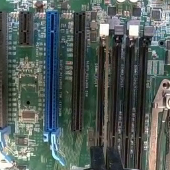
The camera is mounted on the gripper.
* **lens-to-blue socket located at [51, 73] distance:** 19.5cm
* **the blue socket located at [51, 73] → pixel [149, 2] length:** 9.1cm
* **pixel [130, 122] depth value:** 20.2cm
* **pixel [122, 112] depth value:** 20.2cm
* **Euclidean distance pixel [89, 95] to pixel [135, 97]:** 3.5cm
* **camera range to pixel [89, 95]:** 20.2cm
